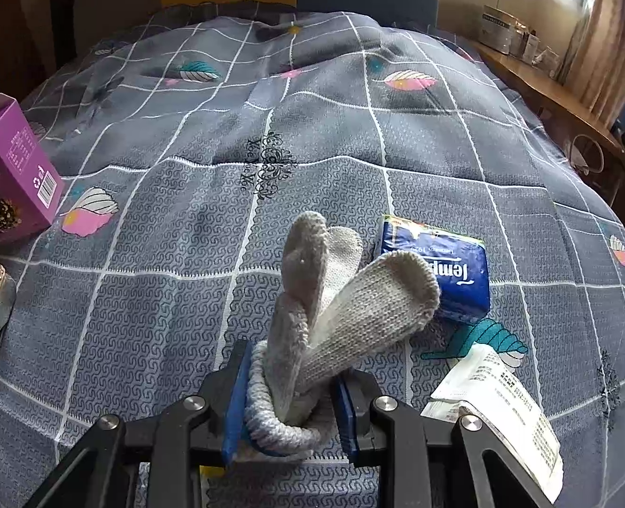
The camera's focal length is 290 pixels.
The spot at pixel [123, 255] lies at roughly 6.9 inches from the camera.
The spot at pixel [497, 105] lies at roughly 11.7 inches from the camera.
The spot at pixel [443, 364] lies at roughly 5.9 inches from the camera.
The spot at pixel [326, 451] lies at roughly 4.8 inches from the camera.
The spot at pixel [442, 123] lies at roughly 10.7 inches from the camera.
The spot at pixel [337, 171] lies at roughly 8.7 inches from the camera.
